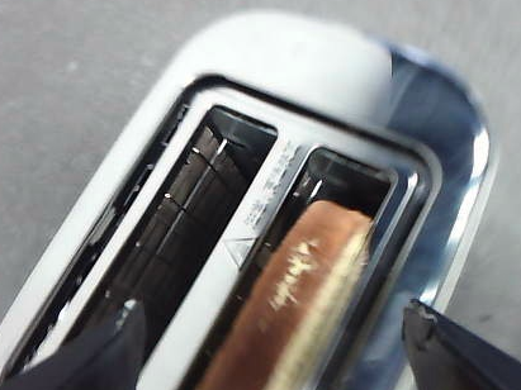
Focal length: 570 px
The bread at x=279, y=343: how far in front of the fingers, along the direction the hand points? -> 1.3 in
